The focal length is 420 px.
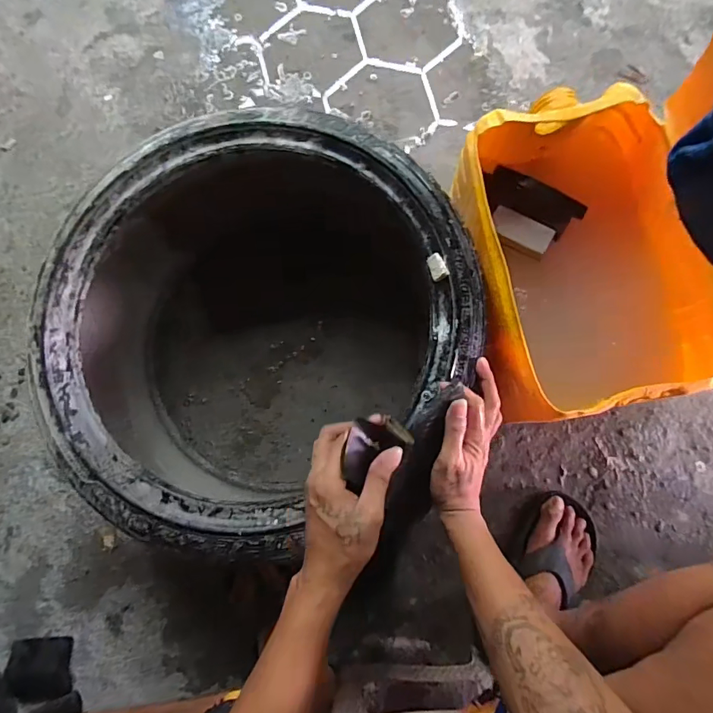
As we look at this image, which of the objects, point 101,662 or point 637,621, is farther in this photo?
point 101,662

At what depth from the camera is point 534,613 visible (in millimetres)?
366

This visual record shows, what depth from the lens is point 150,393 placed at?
0.732m

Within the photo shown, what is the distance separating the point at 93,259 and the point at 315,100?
0.539 m

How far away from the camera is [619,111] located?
57.6 centimetres

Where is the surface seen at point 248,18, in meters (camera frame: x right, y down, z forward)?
(-0.222, -0.694, 0.870)

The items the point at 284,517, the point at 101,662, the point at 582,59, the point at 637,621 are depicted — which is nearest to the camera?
the point at 637,621

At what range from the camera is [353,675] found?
0.612m

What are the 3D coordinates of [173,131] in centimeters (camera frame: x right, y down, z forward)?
(-24.9, -30.7, 57.8)

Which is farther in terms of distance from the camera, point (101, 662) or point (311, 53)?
point (311, 53)

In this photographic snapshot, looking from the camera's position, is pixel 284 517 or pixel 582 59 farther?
pixel 582 59

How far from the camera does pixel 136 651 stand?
0.702 m

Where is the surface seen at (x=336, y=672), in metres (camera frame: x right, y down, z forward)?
(-0.029, 0.465, 0.624)

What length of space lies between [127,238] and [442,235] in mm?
546

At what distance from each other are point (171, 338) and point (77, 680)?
58.3 cm

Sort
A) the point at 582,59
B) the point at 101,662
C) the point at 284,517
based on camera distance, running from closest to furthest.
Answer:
the point at 284,517
the point at 101,662
the point at 582,59

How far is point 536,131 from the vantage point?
0.569m

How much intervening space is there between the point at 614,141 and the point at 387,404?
51.4cm

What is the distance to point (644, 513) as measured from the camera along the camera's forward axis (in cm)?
66.2

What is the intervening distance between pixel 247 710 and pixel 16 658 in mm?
662

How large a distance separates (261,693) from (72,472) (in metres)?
0.340

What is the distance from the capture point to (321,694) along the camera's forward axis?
0.586 m

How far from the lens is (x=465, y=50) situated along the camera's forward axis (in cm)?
83.1
